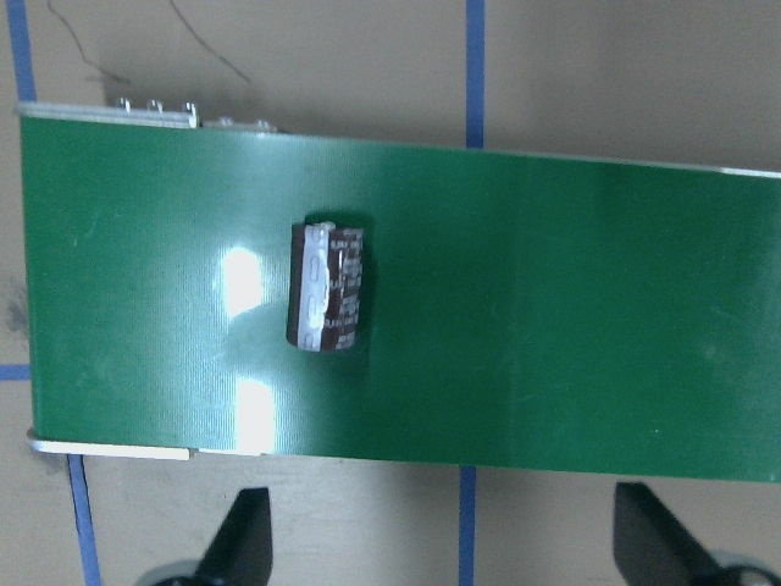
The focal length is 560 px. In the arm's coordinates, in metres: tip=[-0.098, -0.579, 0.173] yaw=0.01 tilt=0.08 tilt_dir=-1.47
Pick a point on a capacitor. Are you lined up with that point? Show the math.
Capacitor: at (326, 269)
Going straight down, the gripper lands at: (418, 375)
Error right in the picture ≈ -0.039 m
Error up in the picture ≈ 0.054 m
Picture right, in the arm's axes = (cos(yaw), sin(yaw)) = (cos(0.01), sin(0.01)) = (1.000, 0.010)
Picture up, in the arm's axes = (-sin(yaw), cos(yaw)) = (-0.010, 1.000)
Move = error right × picture right + error up × picture up = -0.039 × (1.000, 0.010) + 0.054 × (-0.010, 1.000) = (-0.040, 0.054) m
New position = tip + move = (-0.098, -0.579) + (-0.040, 0.054) = (-0.138, -0.525) m
Distance to move = √((-0.040)² + 0.054²) = 0.067 m
Lined up (within 0.02 m)? 0.067 ≥ 0.02, so no
